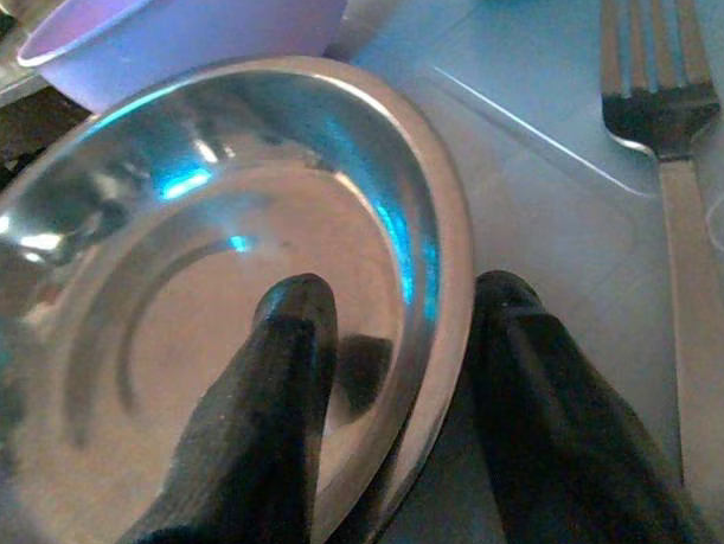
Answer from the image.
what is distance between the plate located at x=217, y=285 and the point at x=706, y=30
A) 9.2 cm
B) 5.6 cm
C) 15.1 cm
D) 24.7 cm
C
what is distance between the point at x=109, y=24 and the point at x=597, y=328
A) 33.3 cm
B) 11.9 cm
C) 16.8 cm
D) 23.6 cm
C
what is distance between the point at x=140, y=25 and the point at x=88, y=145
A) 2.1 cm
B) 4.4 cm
B
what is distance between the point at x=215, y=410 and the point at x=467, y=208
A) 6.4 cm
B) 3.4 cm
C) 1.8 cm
A
